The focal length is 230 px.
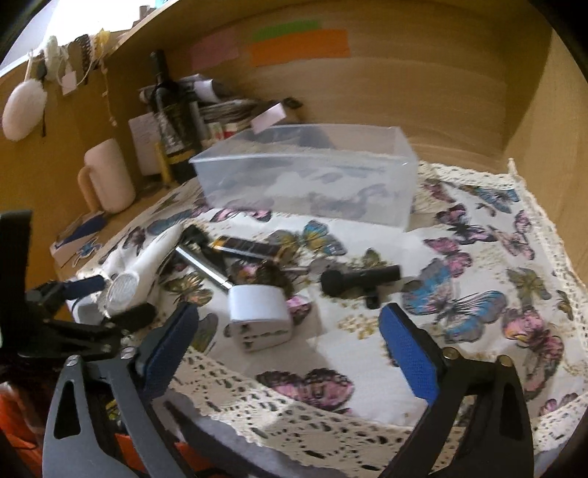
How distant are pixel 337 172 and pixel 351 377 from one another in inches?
6.85

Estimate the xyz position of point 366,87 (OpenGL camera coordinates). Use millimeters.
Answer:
(147, 291, -331)

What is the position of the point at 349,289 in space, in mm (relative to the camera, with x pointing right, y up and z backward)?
(48, -35, -171)

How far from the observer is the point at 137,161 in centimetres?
42.9

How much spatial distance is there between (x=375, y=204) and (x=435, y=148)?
0.909 feet

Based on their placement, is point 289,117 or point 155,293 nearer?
point 155,293

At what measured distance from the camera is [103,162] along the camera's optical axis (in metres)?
0.309

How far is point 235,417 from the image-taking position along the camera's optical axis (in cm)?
10.2

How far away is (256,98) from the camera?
0.430 meters

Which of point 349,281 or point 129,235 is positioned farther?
point 129,235

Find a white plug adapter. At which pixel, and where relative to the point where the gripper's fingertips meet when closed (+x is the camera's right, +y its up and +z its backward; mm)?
(259, 318), offset (-17, -6, 5)

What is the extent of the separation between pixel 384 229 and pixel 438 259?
6.6 cm

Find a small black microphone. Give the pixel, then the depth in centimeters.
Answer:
(358, 279), 15.7 centimeters

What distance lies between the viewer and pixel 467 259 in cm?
17.1

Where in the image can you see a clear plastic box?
[312,177]

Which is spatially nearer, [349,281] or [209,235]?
[349,281]

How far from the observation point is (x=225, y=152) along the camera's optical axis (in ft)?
1.031

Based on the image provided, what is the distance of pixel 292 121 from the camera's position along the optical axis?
398 millimetres

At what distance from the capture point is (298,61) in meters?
0.343

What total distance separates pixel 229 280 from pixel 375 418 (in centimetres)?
14.8
